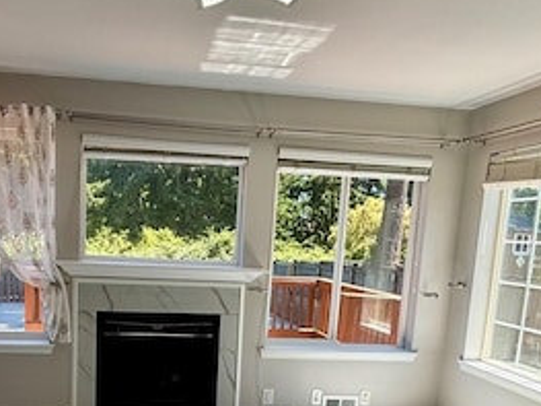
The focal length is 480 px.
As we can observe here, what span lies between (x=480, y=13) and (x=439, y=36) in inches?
10.4

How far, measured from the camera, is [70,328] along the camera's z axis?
3.20 metres

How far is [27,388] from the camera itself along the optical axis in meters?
3.12

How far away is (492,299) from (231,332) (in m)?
1.89

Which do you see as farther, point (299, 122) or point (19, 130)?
point (299, 122)

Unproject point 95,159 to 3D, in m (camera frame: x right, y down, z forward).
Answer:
(-1.28, -0.30, 3.33)

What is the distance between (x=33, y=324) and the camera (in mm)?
3286

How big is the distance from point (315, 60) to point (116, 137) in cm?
141

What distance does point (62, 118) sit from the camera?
3176 mm

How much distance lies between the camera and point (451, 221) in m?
4.01

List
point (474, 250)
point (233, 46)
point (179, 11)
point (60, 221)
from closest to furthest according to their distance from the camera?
1. point (179, 11)
2. point (233, 46)
3. point (60, 221)
4. point (474, 250)

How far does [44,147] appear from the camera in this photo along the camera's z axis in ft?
10.2

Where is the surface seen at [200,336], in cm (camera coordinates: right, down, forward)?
(-55, 100, 349)

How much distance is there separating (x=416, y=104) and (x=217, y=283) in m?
2.00

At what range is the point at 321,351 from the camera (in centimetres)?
380

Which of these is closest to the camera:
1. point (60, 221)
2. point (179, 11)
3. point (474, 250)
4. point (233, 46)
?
point (179, 11)

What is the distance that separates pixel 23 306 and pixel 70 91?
1579 mm

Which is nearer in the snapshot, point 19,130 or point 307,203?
point 19,130

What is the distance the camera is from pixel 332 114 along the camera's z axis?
3.76 metres

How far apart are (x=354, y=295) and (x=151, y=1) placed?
109 inches

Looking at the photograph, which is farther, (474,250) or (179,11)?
(474,250)

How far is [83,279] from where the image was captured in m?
3.21

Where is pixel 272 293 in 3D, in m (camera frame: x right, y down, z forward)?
(-0.03, 0.71, 3.76)
